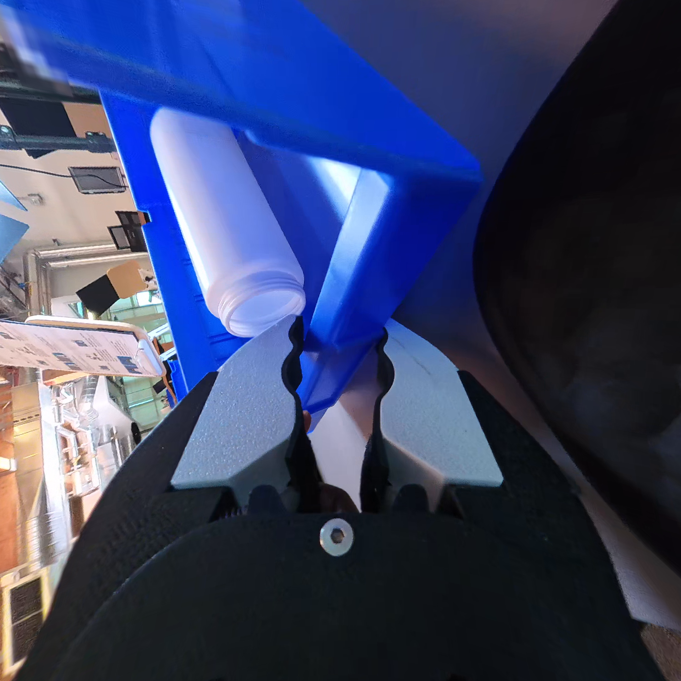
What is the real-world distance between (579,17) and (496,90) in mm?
20

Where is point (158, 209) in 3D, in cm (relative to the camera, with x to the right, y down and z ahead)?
(-20.0, -14.4, 31.4)

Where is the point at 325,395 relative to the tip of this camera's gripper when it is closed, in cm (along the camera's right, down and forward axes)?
(-0.8, 3.9, 1.0)

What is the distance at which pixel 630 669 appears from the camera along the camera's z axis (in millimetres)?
39

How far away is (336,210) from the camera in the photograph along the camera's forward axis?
6.20 inches

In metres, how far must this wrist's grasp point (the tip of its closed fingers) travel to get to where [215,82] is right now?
0.106

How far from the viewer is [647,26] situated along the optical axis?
46 mm

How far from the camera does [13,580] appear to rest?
283.0cm

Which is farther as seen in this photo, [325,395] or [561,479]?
[325,395]

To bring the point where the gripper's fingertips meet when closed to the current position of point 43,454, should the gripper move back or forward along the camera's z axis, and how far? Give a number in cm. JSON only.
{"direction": "forward", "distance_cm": 328.0}

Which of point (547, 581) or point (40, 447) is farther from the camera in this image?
point (40, 447)

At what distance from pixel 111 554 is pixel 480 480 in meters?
0.072

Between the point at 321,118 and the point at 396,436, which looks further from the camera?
the point at 396,436

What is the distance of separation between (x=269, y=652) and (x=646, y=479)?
0.256ft

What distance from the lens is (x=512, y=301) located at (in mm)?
75

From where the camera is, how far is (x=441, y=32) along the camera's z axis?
9.1 centimetres

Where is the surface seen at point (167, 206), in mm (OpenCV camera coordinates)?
(-191, -148, 316)

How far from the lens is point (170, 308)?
0.900ft

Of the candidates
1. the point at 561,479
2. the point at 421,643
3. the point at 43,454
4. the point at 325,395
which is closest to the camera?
the point at 421,643

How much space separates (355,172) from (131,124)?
9.81 inches

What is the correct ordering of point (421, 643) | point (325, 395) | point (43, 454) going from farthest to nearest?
point (43, 454) → point (325, 395) → point (421, 643)

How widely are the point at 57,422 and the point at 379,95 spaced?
18.245 ft

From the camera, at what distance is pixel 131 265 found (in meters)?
2.290

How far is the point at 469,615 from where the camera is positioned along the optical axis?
4.1 centimetres

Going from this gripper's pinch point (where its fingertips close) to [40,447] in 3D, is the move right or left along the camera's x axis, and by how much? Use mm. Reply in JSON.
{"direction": "left", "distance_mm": 3616}

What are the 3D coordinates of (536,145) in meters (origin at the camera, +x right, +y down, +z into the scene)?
(0.043, -0.043, 0.063)
